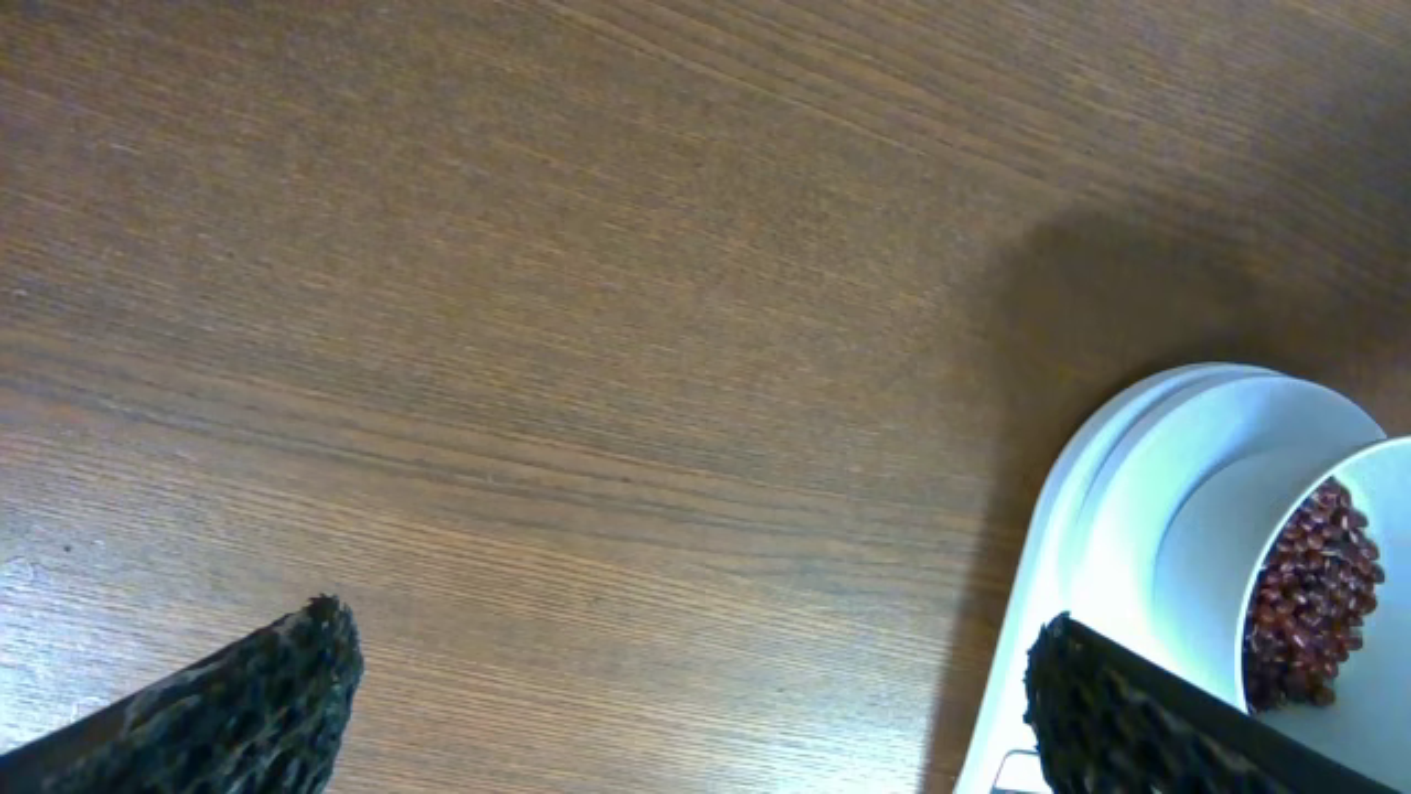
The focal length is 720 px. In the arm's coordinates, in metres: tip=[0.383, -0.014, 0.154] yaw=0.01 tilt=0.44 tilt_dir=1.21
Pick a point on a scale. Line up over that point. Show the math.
Scale: pixel (1207, 415)
Where the gripper would land: (626, 472)
Gap right in the picture ≈ 0.203 m
Gap up in the picture ≈ 0.022 m
Picture right, in the arm's axes = (cos(yaw), sin(yaw)) = (cos(0.01), sin(0.01)) = (1.000, 0.010)
Picture up, in the arm's axes = (-sin(yaw), cos(yaw)) = (-0.010, 1.000)
Move = gap right · picture right + gap up · picture up = 0.203 · (1.000, 0.010) + 0.022 · (-0.010, 1.000) = (0.203, 0.024) m
New position = tip + move = (0.383, -0.014) + (0.203, 0.024) = (0.586, 0.010) m
Distance to move = √(0.203² + 0.024²) = 0.204 m
Lined up already (within 0.02 m)? 0.204 ≥ 0.02, so no
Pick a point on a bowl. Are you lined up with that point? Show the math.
Bowl: pixel (1237, 510)
Where the gripper would land: (626, 472)
Gap right in the picture ≈ 0.192 m
Gap up in the picture ≈ -0.007 m
Picture right, in the arm's axes = (cos(yaw), sin(yaw)) = (cos(0.01), sin(0.01)) = (1.000, 0.010)
Picture up, in the arm's axes = (-sin(yaw), cos(yaw)) = (-0.010, 1.000)
Move = gap right · picture right + gap up · picture up = 0.192 · (1.000, 0.010) + (-0.007) · (-0.010, 1.000) = (0.192, -0.005) m
New position = tip + move = (0.383, -0.014) + (0.192, -0.005) = (0.575, -0.019) m
Distance to move = √(0.192² + (-0.005)²) = 0.192 m
Lined up (within 0.02 m)? 0.192 ≥ 0.02, so no
